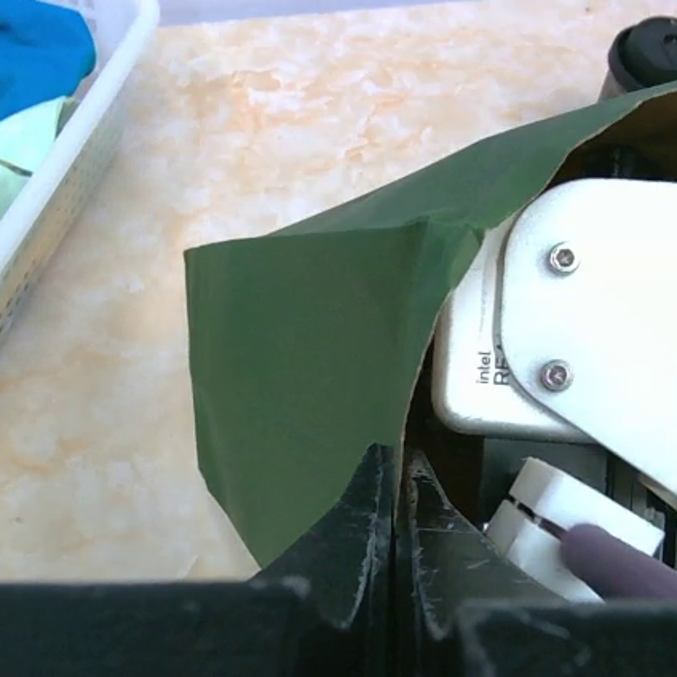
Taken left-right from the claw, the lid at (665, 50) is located 7.3 inches right.
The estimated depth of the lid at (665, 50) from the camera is 18.6 inches.
